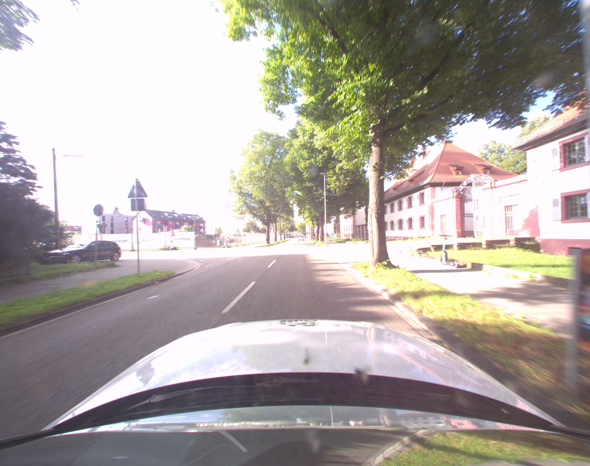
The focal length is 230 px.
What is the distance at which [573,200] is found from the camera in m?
13.1

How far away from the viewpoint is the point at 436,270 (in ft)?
26.5

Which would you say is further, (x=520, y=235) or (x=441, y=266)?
(x=520, y=235)

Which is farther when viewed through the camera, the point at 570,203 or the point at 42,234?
the point at 570,203

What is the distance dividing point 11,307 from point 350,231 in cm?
7204

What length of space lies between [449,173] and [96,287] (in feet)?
108

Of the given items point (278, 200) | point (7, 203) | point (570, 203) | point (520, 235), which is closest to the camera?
point (7, 203)

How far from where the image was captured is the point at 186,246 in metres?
26.7

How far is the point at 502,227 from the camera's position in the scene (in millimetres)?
17850

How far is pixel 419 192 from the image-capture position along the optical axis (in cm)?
2981

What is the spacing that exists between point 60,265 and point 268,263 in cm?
997

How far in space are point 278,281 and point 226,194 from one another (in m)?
29.3

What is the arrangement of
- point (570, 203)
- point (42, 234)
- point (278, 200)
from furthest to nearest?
1. point (278, 200)
2. point (570, 203)
3. point (42, 234)

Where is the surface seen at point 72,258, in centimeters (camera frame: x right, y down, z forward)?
(-1206, 136, 1261)

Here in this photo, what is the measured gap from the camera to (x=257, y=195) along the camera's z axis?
1209 inches

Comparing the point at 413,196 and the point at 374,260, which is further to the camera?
the point at 413,196

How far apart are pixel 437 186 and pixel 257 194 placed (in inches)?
871

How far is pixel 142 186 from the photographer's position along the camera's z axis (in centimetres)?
823

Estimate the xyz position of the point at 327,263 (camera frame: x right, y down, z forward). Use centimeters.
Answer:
(160, 144, 1131)

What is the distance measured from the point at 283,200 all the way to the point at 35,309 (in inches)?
1652

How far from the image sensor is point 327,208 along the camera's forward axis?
102ft

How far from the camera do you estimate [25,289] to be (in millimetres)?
6929

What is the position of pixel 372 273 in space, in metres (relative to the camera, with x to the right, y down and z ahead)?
(2.42, 1.24, 7.25)
